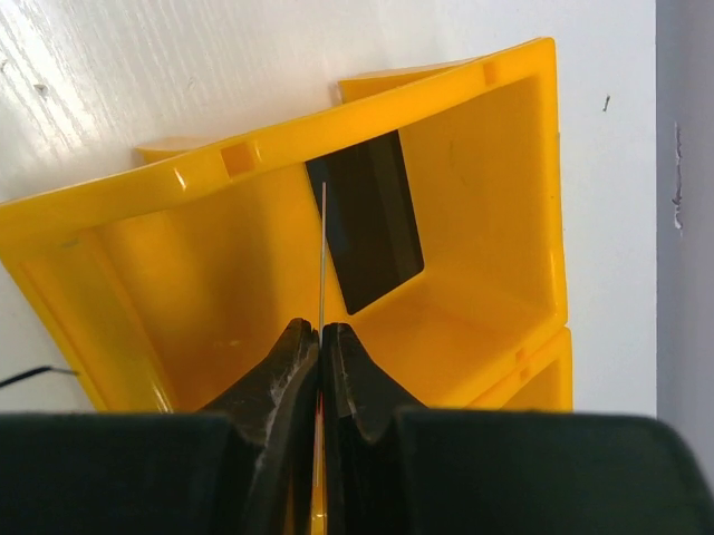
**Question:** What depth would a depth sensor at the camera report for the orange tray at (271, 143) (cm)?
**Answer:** ~11.3 centimetres

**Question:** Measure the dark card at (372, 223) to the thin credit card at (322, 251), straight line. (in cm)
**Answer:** ~3.0 centimetres

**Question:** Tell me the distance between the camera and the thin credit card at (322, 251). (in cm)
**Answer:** ~21.5 centimetres

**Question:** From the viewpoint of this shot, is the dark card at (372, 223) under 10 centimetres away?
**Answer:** No

